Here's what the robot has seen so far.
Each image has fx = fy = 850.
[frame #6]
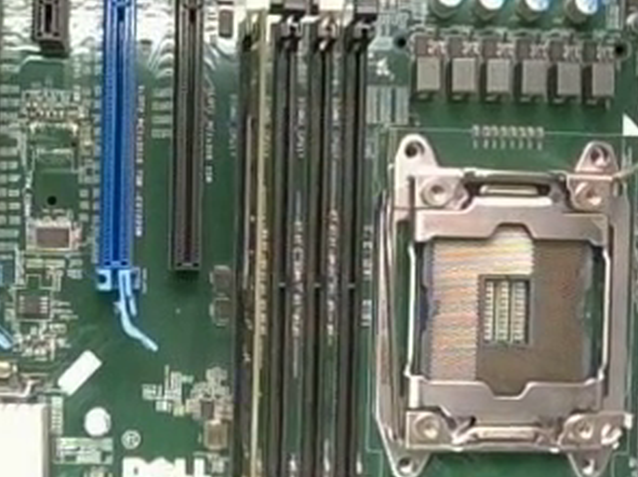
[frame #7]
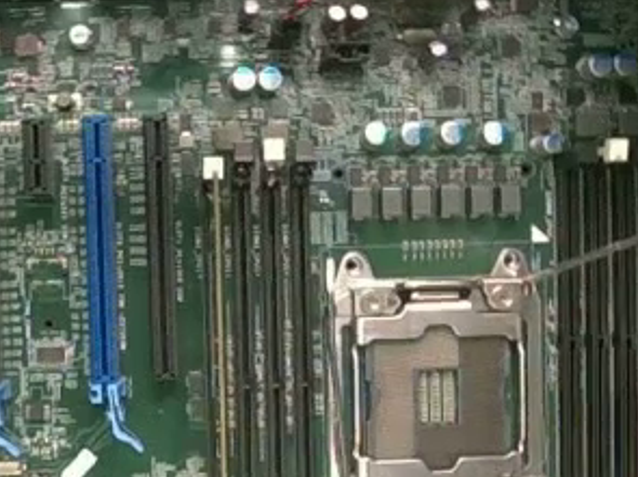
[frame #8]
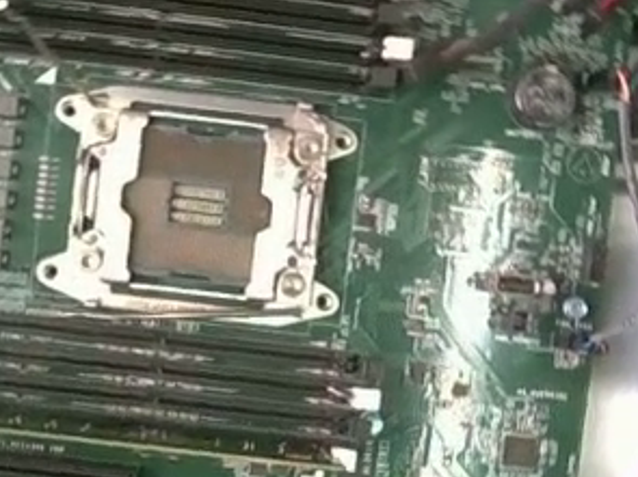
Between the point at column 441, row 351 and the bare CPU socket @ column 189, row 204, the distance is 10 centimetres.
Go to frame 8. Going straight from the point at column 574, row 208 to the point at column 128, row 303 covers 16 centimetres.
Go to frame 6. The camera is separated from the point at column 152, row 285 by 25 centimetres.
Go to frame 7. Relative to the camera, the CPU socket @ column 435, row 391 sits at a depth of 31 centimetres.
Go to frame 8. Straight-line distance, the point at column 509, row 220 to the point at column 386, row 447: 9 centimetres.
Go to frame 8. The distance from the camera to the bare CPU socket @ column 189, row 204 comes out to 29 centimetres.
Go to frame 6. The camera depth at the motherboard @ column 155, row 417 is 25 centimetres.
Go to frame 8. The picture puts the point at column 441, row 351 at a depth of 30 centimetres.
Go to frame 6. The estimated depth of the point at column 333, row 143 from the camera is 26 centimetres.
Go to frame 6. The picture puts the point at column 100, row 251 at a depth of 24 centimetres.
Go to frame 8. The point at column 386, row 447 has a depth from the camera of 30 centimetres.
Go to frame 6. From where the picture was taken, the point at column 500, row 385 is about 26 centimetres away.
